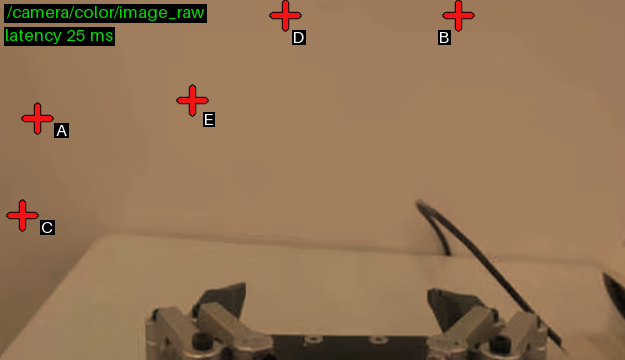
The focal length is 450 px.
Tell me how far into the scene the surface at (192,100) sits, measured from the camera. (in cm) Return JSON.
{"answer_cm": 51.2}

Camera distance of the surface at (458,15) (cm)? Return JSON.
{"answer_cm": 49.7}

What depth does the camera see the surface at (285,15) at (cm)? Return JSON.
{"answer_cm": 48.6}

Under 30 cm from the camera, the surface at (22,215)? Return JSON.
{"answer": false}

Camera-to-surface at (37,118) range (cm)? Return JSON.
{"answer_cm": 50.4}

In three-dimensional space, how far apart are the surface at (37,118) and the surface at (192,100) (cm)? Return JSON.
{"answer_cm": 17.4}

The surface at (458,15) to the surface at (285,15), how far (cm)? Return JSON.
{"answer_cm": 19.0}

